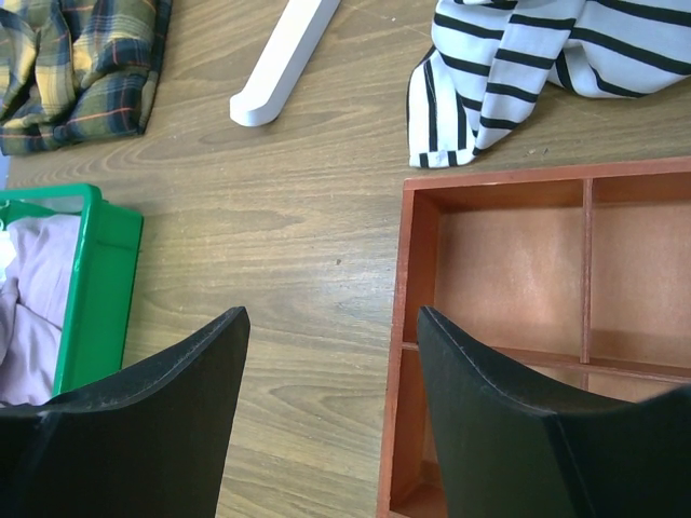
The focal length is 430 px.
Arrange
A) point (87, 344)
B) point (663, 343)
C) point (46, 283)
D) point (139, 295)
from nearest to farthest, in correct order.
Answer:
point (663, 343), point (87, 344), point (139, 295), point (46, 283)

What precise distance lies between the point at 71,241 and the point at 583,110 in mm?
503

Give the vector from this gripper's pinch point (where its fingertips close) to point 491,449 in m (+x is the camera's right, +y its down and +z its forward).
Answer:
(0.031, 0.013, -0.075)

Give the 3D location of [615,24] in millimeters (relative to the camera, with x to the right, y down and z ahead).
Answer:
(130, -115, 204)

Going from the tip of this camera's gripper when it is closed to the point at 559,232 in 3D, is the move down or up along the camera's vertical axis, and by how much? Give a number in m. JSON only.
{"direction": "up", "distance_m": 0.035}

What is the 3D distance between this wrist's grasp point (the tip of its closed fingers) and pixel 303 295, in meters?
0.167

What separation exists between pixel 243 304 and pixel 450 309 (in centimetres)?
17.0

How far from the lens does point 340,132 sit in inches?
12.47

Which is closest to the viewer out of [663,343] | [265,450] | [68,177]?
[663,343]

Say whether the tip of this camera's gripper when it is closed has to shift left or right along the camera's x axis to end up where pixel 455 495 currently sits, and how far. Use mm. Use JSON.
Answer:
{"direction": "right", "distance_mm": 32}

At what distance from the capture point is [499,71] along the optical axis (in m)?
0.222

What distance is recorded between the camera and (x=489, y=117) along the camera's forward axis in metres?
0.234

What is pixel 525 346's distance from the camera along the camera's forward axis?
9.09 inches

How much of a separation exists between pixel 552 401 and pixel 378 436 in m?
0.223

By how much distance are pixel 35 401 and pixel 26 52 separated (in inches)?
16.27

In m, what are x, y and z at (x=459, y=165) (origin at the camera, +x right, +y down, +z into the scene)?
(0.070, -0.060, 0.265)

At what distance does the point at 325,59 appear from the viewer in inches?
13.13

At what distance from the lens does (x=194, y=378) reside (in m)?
0.099

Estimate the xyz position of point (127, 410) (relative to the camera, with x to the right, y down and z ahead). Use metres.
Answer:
(-0.037, 0.025, 0.070)

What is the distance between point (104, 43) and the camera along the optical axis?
0.420 m

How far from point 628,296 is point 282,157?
0.839 ft

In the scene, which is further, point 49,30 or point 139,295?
point 49,30

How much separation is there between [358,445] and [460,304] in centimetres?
11.4

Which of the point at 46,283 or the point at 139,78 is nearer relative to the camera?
the point at 139,78

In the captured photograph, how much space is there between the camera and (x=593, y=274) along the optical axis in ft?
0.718

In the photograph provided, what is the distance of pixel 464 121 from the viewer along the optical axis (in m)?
0.262

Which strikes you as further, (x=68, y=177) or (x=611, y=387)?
(x=68, y=177)
